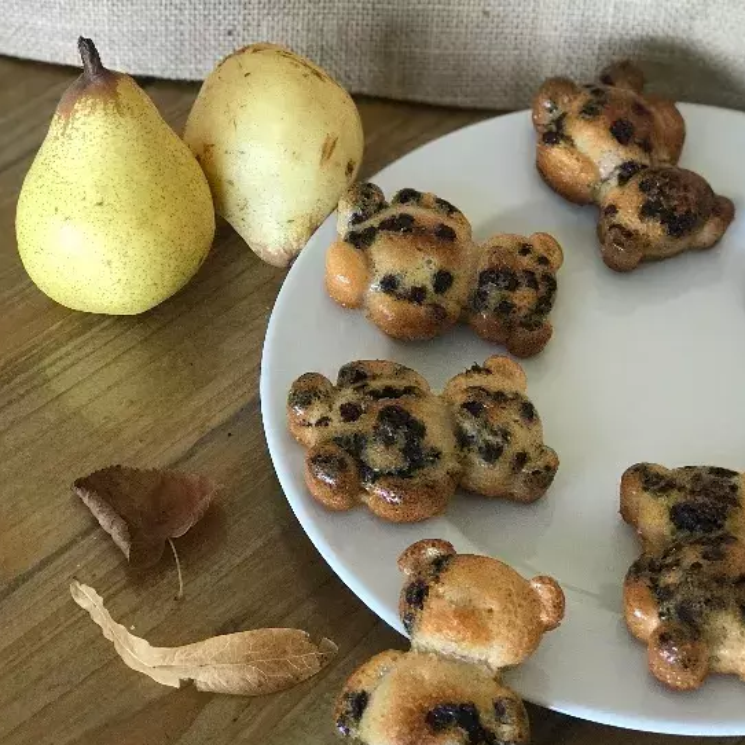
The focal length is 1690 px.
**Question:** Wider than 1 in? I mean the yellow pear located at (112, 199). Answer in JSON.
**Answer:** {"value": true}

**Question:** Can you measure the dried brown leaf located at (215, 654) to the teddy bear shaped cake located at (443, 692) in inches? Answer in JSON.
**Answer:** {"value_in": 3.2}

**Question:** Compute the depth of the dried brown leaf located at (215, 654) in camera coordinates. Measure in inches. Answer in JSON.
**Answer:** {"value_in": 20.1}

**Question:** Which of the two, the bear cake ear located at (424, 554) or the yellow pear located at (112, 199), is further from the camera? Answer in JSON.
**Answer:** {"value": "yellow pear"}

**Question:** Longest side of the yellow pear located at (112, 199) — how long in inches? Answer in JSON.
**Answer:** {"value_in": 3.6}

